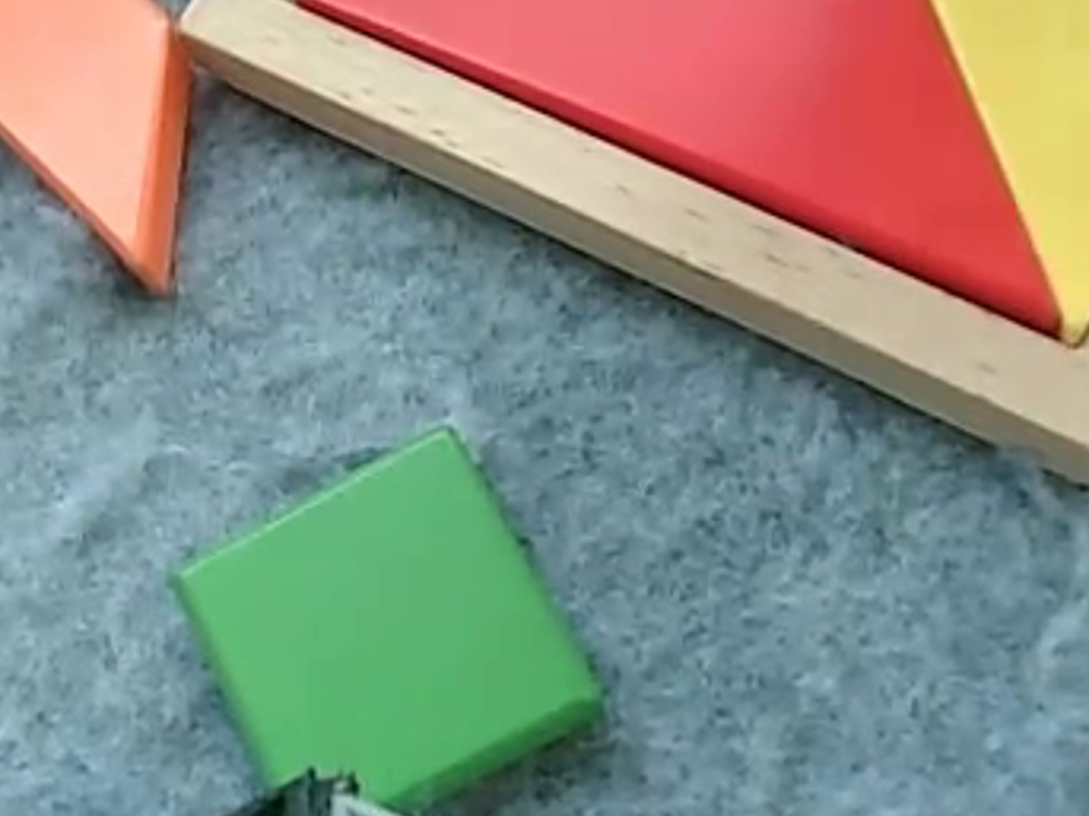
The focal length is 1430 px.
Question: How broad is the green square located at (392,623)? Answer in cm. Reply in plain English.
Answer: The true width of the green square located at (392,623) is 3.6 cm.

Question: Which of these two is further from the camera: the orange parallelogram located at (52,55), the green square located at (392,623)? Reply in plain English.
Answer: Between the green square located at (392,623) and the orange parallelogram located at (52,55), the one that lies farther from the camera is the orange parallelogram.

